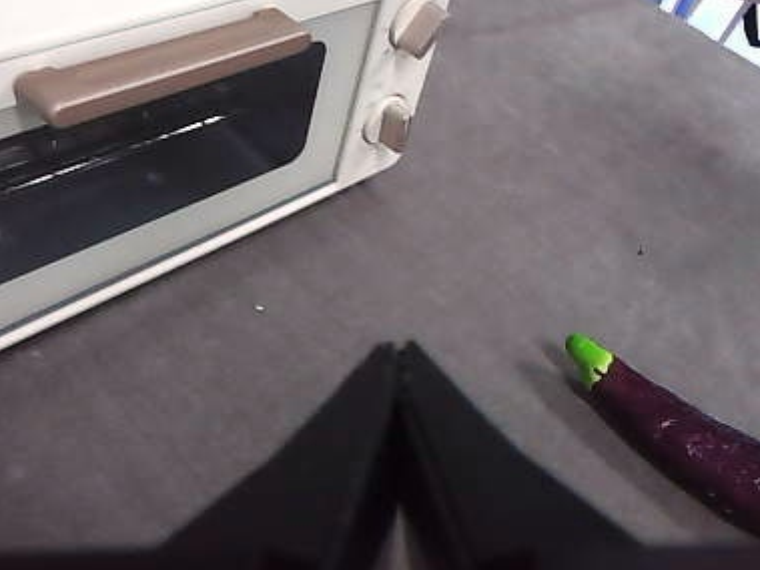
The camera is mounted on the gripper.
Say whether the arm needs to shift left or right to align with the oven at (101, 69).
Answer: left
Along the gripper's pointing direction, how far is the fingertip plane from the oven at (101, 69)?
Answer: approximately 26.3 cm
What is the depth gap between the gripper fingertips and the eggplant at (704, 442), along the approach direction only?
Answer: approximately 32.2 cm
For the eggplant at (704, 442), what's the left/right correction for the gripper?
Answer: right: 17.1 cm
